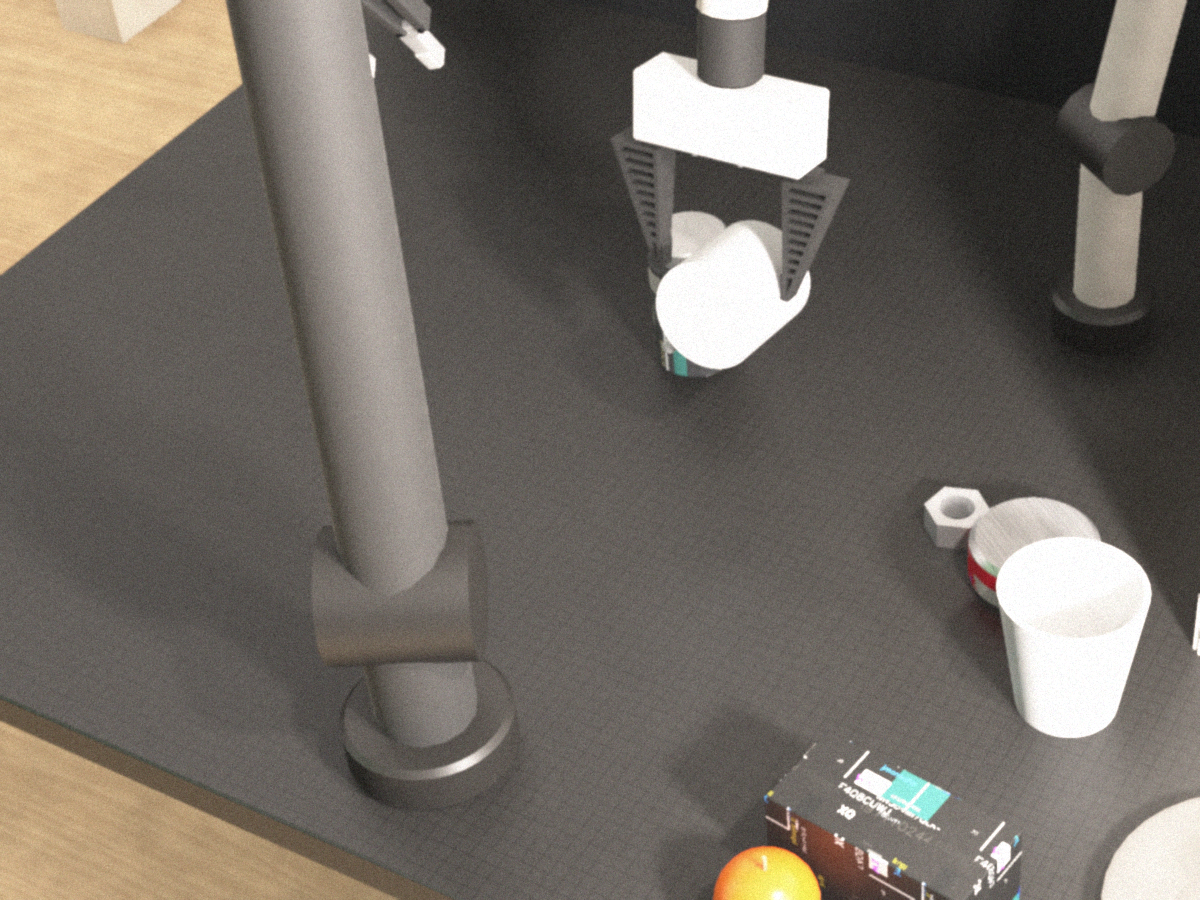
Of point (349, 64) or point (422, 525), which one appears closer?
point (349, 64)

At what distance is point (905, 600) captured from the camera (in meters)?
1.458

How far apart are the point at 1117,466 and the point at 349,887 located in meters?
1.123

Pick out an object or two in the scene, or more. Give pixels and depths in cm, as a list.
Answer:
- cup [1071,607]: 137.4 cm

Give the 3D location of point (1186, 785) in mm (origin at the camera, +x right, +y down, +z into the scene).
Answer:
(350, 200, 1318)

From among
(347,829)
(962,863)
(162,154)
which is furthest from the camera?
(162,154)

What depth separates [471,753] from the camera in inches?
52.85

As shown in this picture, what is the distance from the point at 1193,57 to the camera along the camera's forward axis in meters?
1.797

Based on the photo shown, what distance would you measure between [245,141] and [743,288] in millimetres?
694

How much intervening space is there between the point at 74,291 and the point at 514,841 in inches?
28.33

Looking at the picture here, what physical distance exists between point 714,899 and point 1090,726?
27.1 cm

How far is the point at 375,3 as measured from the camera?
1316 millimetres

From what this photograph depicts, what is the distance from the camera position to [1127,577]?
1.335 meters

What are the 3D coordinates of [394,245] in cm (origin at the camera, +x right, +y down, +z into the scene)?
(-10.8, -10.7, 115.8)

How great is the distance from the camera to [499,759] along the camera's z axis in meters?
1.358

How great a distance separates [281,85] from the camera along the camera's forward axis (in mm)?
1079

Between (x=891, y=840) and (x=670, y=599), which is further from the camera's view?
(x=670, y=599)

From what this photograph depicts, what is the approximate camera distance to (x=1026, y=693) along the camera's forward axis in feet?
4.410
